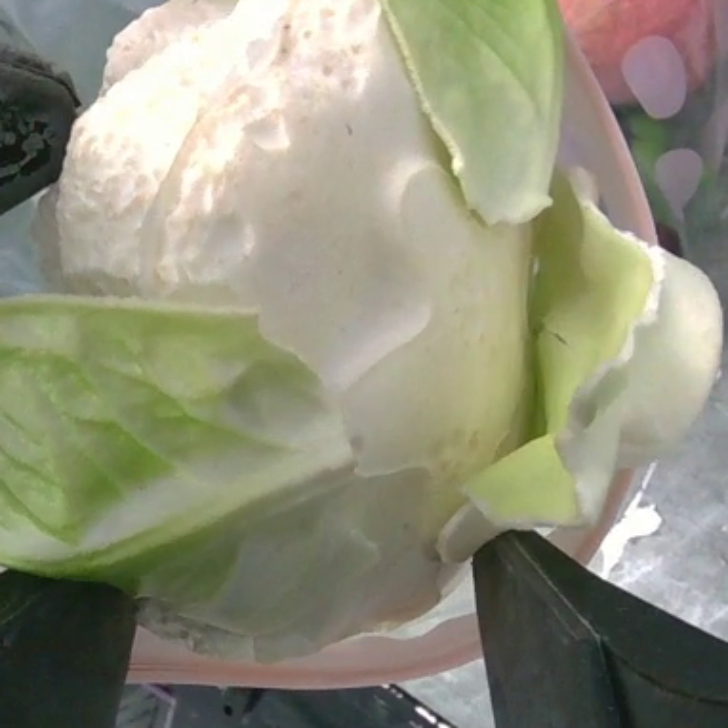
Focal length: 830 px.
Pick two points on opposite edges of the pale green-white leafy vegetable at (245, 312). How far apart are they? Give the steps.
Actual size ≈ 9.4 cm
Endpoints: (109, 56), (409, 620)
Size in the image = √((409 - 109)² + (620 - 56)²) = 639 px
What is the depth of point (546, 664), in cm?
9.8
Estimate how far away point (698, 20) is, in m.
0.26
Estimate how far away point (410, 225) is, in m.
0.11
